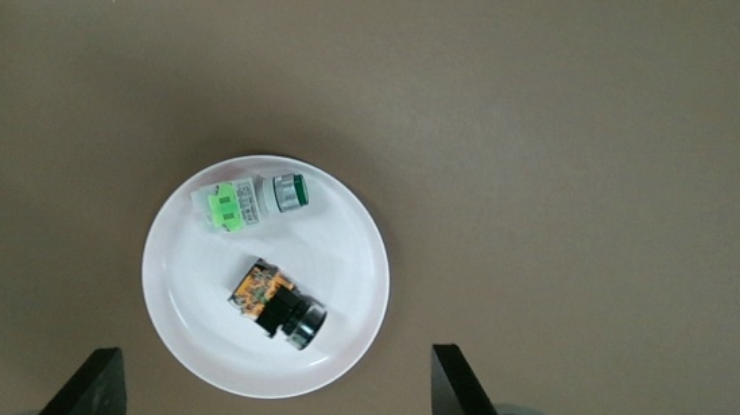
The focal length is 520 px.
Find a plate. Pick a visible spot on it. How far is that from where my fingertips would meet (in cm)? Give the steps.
Where the fingertips would meet: at (277, 355), depth ≈ 16.4 cm
Plate: at (325, 244), depth ≈ 39.5 cm
Ahead = object depth - fingertip depth = 39.5 - 16.4 = 23.1 cm
Right of the fingertips ≈ 2.1 cm
Down from the fingertips ≈ 0.0 cm
Distance = sqrt(ahead^2 + right^2 + down^2) = sqrt(23.1^2 + 2.1^2 + 0.0^2) = 23.2 cm
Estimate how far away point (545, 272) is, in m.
0.389
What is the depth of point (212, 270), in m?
0.405
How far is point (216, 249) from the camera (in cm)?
40.3
